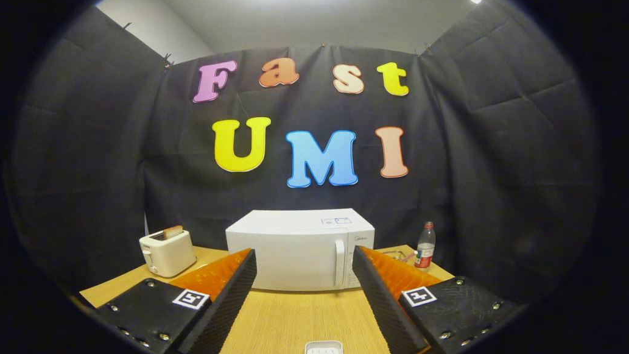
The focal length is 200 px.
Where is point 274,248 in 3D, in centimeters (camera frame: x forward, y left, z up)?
(47.9, 10.2, -21.5)

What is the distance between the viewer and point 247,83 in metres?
0.961

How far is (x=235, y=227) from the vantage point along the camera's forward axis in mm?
506

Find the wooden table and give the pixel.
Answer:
(282, 328)

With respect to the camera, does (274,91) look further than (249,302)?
Yes

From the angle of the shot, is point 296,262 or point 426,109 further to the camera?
point 426,109

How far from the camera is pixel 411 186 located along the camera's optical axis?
937mm

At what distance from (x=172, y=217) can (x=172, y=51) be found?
4.857ft

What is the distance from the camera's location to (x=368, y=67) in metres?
1.005

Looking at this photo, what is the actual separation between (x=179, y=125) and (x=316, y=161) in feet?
2.602

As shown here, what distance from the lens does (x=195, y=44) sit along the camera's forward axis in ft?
4.172

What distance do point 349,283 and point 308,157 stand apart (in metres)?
0.654

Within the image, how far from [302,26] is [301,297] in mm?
2155

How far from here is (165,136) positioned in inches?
33.96

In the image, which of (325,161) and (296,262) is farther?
(325,161)

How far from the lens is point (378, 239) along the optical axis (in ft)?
2.984

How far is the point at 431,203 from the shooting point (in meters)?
0.891

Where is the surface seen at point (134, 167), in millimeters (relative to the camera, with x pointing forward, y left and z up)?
(734, 949, 51)
